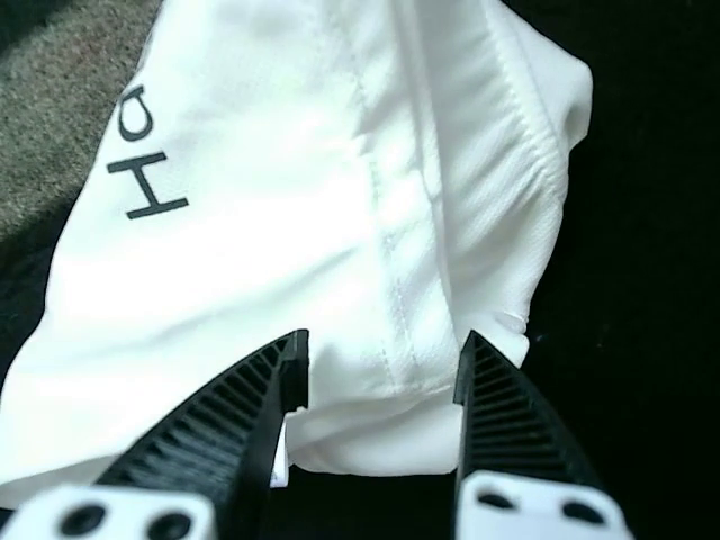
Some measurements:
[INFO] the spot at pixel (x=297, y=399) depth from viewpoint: 12 cm
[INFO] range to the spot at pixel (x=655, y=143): 18 cm
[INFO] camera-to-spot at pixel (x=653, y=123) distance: 18 cm
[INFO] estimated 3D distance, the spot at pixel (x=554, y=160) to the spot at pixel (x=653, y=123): 5 cm
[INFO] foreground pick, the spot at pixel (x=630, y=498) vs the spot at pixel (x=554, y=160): the spot at pixel (x=554, y=160)
